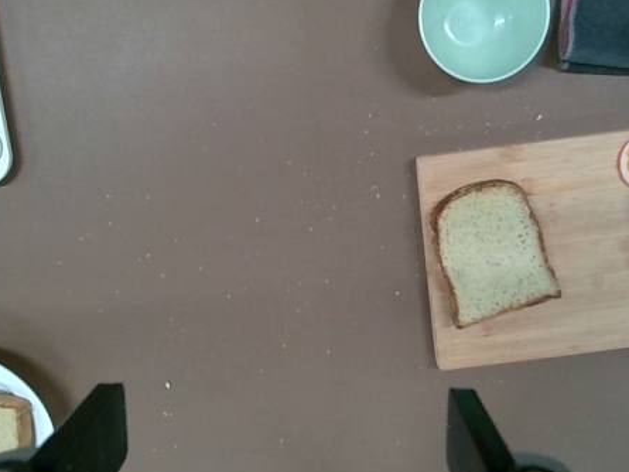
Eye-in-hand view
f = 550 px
Euclidean the spot at <454, 175>–the spot at <17, 250> (cm) = 48.0
the spot at <17, 250> camera range (cm) = 60.7
the spot at <371, 142> depth (cm) = 56.5
Euclidean distance the spot at <161, 290> to the spot at <201, 410> (cm) = 15.1
the spot at <454, 175> z-depth (cm) = 55.9
measured depth of the spot at <161, 290> (cm) = 61.3
estimated depth of the spot at <315, 112> (cm) = 55.9
the spot at <48, 400>–the spot at <315, 112> distance (cm) = 45.4
